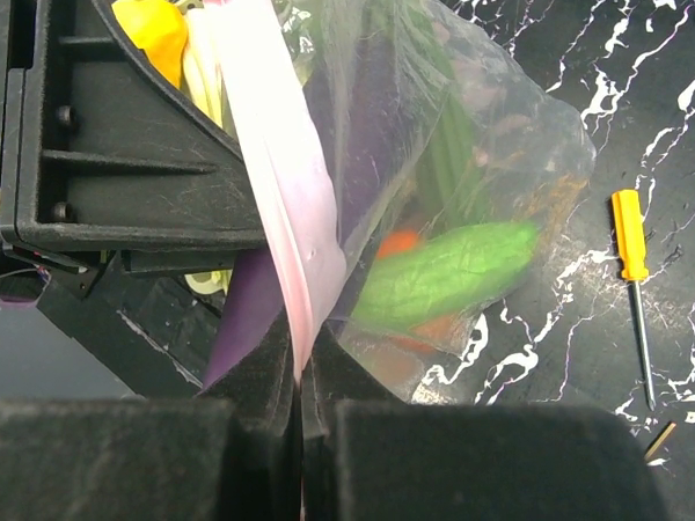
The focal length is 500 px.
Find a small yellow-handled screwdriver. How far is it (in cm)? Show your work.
Pixel: (627, 208)
Opposite edges: (624, 190), (652, 409)
Apparent span = √((652 − 624)² + (409 − 190)²) = 221 px
Physical span ≈ 16.4 cm
Distance from the camera = focal length × physical span ÷ apparent span = 500 × 16.4 ÷ 221 = 37.1 cm
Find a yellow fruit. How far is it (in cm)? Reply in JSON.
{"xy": [150, 17], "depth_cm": 43.1}
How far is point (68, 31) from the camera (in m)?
0.154
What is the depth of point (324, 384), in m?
0.087
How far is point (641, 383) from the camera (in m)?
0.372
